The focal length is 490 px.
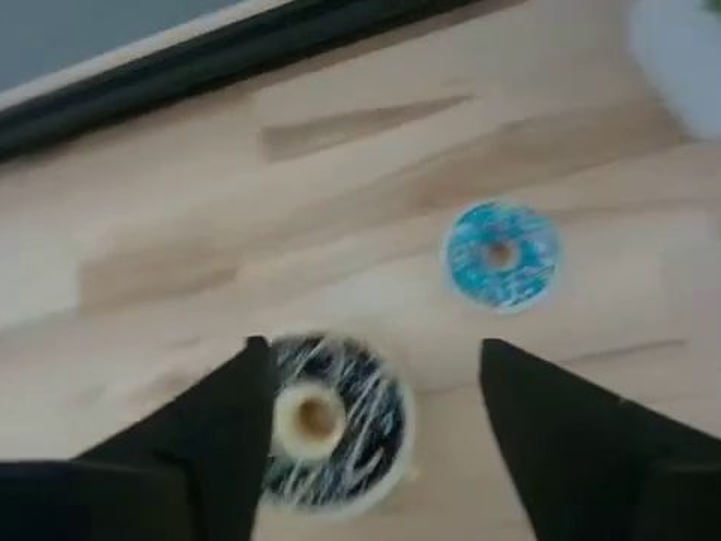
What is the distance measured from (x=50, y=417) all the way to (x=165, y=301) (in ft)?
0.294

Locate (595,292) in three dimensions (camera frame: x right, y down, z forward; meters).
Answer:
(0.101, 0.009, 0.215)

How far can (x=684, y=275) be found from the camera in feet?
0.691

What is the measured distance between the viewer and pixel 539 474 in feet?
0.276

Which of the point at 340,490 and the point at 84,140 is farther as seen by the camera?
the point at 84,140

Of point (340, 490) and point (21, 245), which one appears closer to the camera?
point (340, 490)

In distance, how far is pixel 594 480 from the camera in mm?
70

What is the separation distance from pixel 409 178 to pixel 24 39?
0.242m

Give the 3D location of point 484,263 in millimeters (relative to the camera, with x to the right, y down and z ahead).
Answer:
(52, -3, 208)

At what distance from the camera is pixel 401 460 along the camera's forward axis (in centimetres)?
19.4

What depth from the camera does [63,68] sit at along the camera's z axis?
0.274 meters

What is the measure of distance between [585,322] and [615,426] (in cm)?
15.8

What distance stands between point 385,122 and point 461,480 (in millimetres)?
168

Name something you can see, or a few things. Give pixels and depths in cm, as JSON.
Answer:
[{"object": "chocolate-brown donut", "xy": [325, 418], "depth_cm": 20.1}]

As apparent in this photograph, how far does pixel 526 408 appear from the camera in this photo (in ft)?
0.287

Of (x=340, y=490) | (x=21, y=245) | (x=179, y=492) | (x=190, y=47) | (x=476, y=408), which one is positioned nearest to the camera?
(x=179, y=492)

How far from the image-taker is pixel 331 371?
0.653 ft

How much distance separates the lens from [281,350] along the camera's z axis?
20.3 cm
